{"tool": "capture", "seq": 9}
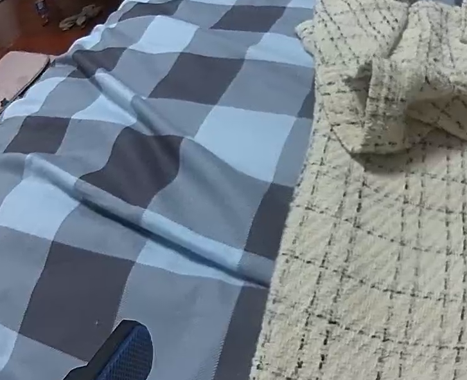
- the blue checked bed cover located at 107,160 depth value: 13.4 inches.
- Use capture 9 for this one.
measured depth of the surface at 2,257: 11.5 inches.
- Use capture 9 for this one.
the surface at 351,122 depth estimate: 11.9 inches.
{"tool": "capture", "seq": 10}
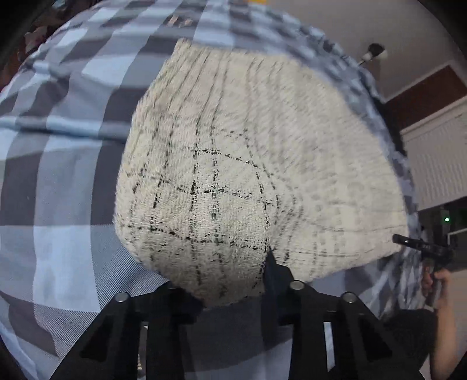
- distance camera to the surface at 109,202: 5.1 inches.
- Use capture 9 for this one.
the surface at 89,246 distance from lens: 11.3 inches.
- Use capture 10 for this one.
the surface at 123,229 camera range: 3.4 inches.
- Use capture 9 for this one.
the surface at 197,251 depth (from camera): 10.5 inches.
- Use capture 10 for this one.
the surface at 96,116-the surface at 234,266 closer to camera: The surface at 234,266.
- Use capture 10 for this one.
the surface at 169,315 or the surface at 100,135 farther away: The surface at 100,135.
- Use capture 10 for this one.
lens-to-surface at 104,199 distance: 5.1 inches.
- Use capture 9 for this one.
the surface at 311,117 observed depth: 13.6 inches.
